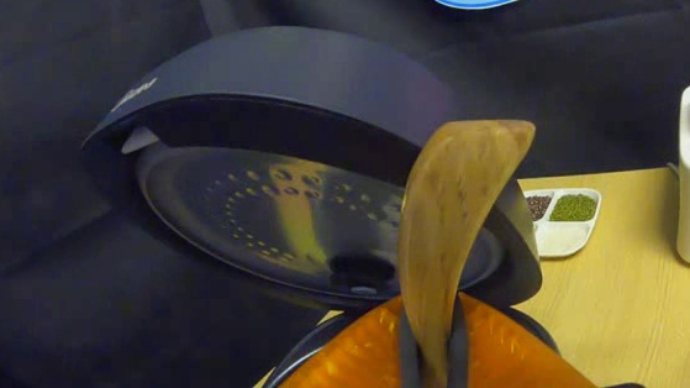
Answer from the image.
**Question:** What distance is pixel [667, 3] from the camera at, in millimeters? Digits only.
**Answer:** 371

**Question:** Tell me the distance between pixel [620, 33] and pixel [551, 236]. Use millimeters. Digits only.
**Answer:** 373

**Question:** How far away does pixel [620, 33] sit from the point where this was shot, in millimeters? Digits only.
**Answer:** 449

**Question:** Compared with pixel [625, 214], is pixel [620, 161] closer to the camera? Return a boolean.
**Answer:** false

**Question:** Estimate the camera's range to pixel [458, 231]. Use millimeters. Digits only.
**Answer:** 104

